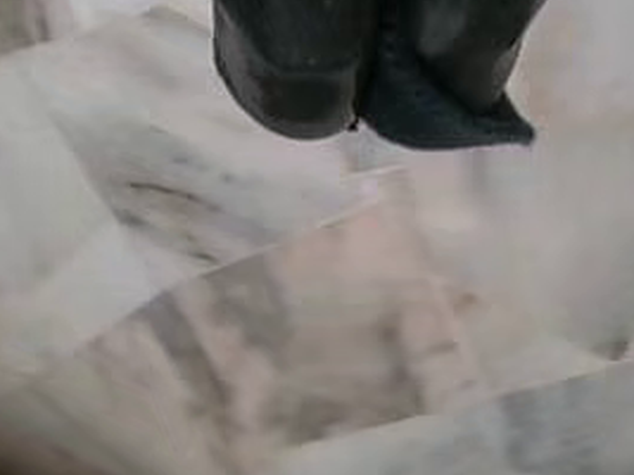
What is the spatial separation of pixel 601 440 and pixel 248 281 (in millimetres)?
449

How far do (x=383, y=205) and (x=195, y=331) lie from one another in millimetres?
325

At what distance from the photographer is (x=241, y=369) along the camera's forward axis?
119.9 centimetres

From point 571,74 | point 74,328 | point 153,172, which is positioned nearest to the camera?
point 571,74

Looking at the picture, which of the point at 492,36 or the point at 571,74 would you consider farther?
the point at 571,74

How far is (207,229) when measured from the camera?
107.0 cm

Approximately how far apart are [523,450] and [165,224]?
1.656 ft

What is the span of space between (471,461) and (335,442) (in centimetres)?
17.3

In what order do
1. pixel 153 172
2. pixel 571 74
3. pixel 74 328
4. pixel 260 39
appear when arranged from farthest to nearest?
1. pixel 74 328
2. pixel 153 172
3. pixel 571 74
4. pixel 260 39

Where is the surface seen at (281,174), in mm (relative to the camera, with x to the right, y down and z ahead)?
(-37, -68, 997)

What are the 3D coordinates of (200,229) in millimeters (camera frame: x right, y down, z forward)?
(-131, -12, 1073)

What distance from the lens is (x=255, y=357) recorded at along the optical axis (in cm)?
117.7

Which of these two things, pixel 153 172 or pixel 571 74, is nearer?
pixel 571 74

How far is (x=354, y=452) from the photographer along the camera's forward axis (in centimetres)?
123.9

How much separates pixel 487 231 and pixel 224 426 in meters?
0.493

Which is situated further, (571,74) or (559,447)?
(559,447)

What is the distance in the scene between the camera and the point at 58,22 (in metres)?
0.954

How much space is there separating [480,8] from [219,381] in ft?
3.875

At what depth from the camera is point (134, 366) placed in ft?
4.106

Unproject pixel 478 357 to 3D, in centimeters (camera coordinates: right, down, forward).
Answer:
(18.2, 13.3, 108.2)

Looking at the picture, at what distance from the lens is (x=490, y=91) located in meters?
0.078

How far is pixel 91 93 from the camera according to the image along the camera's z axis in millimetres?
996

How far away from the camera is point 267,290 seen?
1104 millimetres
